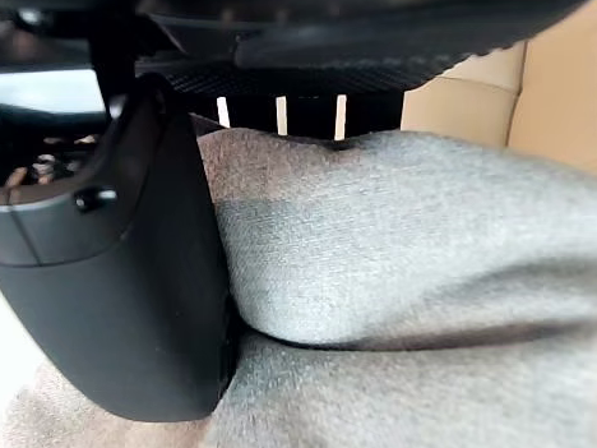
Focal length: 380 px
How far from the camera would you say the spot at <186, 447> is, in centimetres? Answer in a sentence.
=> The estimated depth of the spot at <186, 447> from the camera is 8.7 cm.
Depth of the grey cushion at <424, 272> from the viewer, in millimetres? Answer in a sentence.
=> The grey cushion at <424, 272> appears at a camera distance of 76 mm.
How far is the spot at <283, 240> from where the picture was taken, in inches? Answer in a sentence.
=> From the viewpoint of this photo, the spot at <283, 240> is 3.0 in away.
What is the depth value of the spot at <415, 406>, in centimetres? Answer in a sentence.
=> From where the picture was taken, the spot at <415, 406> is about 7.5 cm away.
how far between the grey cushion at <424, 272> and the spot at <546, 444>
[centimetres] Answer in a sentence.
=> In the real scene, the grey cushion at <424, 272> and the spot at <546, 444> are separated by 3.3 cm, point to point.
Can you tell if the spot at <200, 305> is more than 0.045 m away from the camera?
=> Yes.
